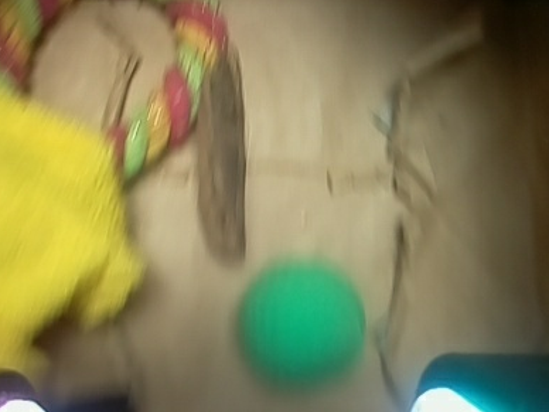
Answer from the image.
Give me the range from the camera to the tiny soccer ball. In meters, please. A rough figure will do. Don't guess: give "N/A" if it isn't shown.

N/A

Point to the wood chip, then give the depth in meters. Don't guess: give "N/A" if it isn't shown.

222,159, 0.16 m

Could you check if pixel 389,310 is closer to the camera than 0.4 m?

yep

